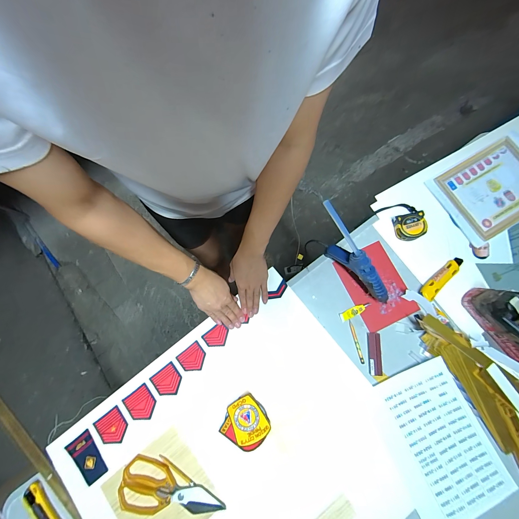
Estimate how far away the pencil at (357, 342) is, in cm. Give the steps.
Edges: (349, 320), (363, 364)
Physical size across the view ≈ 11.3 cm
Size in pixels = √((363 − 349)² + (364 − 320)²) = 46 px
Focal length ≈ 240 px
Depth = focal length × physical size ÷ size in pixels = 240 × 11.3 ÷ 46 = 59.0 cm
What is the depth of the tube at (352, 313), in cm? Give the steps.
Edges: (340, 318), (369, 304)
Physical size across the view ≈ 7.9 cm
Size in pixels = √((369 − 340)² + (318 − 304)²) = 32 px
Depth = focal length × physical size ÷ size in pixels = 240 × 7.9 ÷ 32 = 59.2 cm
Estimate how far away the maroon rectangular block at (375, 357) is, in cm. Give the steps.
Edges: (373, 332), (376, 376)
Physical size across the view ≈ 10.5 cm
Size in pixels = √((376 − 373)² + (376 − 332)²) = 44 px
Depth = focal length × physical size ÷ size in pixels = 240 × 10.5 ÷ 44 = 57.3 cm
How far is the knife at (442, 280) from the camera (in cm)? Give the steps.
Edges: (458, 258), (423, 297)
Physical size across the view ≈ 13.0 cm
Size in pixels = √((458 − 423)² + (297 − 258)²) = 52 px
Depth = focal length × physical size ÷ size in pixels = 240 × 13.0 ÷ 52 = 60.0 cm
